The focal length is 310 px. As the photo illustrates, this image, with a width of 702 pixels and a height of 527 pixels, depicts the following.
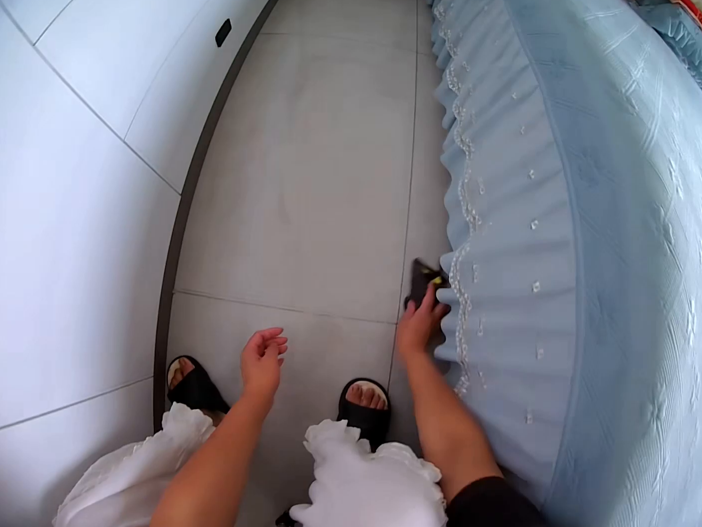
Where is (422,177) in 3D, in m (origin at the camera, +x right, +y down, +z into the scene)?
(0.166, -0.203, 0.687)

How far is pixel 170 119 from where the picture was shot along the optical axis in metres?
0.423

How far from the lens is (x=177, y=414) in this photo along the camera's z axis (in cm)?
37.5

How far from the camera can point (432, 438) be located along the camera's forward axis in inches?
13.15

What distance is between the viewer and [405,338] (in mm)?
547

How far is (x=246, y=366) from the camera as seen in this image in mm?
421

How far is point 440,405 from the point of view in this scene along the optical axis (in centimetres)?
36.9

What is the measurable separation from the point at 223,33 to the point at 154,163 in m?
0.352

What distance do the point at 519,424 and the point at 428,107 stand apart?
740 mm

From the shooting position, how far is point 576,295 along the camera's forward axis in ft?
0.822

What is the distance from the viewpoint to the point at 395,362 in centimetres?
60.7

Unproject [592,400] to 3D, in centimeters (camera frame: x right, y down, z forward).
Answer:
(22.1, 12.1, 19.5)

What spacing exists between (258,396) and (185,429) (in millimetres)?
135

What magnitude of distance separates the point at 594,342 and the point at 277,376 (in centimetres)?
41.2

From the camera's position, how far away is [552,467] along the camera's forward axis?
0.209 meters

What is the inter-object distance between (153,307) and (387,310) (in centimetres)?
47.3

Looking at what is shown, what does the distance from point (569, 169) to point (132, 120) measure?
56.9 centimetres

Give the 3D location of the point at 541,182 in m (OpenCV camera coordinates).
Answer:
(0.233, -0.103, 0.319)
